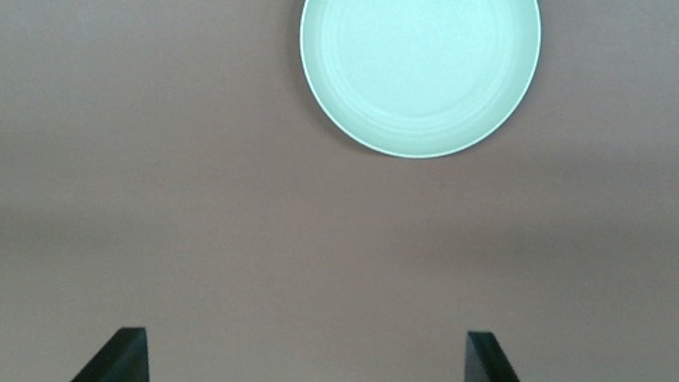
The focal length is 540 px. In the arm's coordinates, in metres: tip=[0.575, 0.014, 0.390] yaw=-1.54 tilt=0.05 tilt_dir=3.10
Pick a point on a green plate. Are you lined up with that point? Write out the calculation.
Green plate: pixel (419, 24)
Going straight down, the gripper lands at: (334, 140)
Offset right in the image ≈ 0.085 m
Offset up in the image ≈ 0.112 m
Image right, in the arm's axes = (cos(yaw), sin(yaw)) = (cos(-1.54), sin(-1.54)) = (0.031, -1.000)
Image up, in the arm's axes = (-sin(yaw), cos(yaw)) = (1.000, 0.031)
Move = offset right × image right + offset up × image up = 0.085 × (0.031, -1.000) + 0.112 × (1.000, 0.031) = (0.115, -0.082) m
Goal = tip + move = (0.575, 0.014) + (0.115, -0.082) = (0.690, -0.068) m
Distance to move = √(0.115² + (-0.082)²) = 0.141 m
Lined up (within 0.02 m)? 0.141 ≥ 0.02, so no
